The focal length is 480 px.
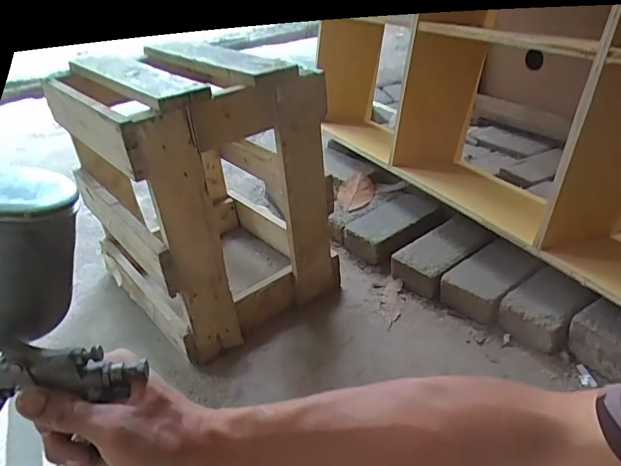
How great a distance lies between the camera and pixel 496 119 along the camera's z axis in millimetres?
1335

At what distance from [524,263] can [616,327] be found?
7.62 inches

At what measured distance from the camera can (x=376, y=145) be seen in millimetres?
1121

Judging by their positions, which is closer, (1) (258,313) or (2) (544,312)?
(2) (544,312)

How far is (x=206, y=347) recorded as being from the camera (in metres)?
0.783

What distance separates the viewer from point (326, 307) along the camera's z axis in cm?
90.4

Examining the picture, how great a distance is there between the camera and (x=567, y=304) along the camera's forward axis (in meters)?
0.743

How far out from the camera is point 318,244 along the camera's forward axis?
87.6 centimetres

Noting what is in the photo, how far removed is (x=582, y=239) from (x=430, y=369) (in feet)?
1.081

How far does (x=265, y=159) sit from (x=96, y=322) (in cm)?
44.8

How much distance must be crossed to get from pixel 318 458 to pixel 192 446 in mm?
93

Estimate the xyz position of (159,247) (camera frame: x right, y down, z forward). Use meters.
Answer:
(-0.213, 0.021, 0.681)

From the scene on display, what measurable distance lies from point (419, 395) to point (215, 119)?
0.473m

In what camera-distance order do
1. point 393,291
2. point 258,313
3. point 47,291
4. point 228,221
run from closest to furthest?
point 47,291
point 258,313
point 393,291
point 228,221

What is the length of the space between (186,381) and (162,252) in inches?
8.75

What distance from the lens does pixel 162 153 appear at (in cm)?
61.6

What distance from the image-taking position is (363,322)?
0.863 meters

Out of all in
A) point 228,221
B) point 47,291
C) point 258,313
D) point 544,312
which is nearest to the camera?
point 47,291

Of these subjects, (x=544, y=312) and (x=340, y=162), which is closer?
(x=544, y=312)

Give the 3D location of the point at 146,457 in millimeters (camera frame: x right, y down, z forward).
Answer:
(-114, 156, 335)

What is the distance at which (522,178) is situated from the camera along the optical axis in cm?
108.7

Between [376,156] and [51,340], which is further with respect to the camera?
[376,156]

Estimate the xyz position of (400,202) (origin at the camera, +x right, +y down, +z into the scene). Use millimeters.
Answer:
(203, -68, 1087)
